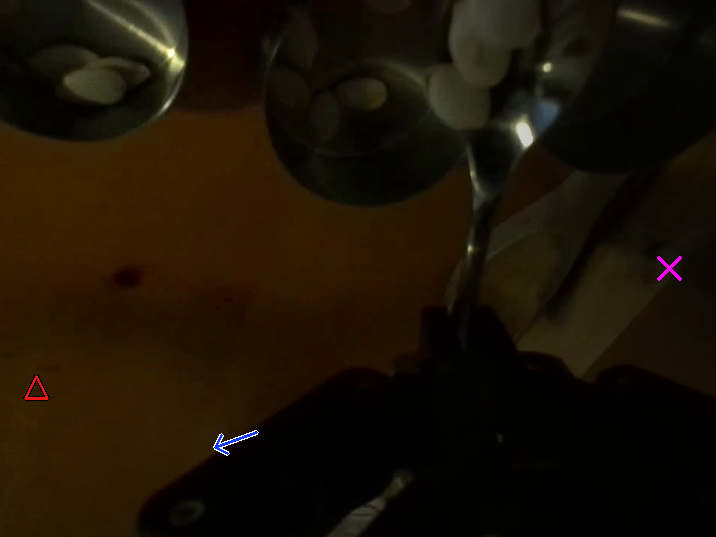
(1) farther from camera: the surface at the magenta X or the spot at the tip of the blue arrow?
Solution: spot at the tip of the blue arrow
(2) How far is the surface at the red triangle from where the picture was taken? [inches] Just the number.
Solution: 9.5
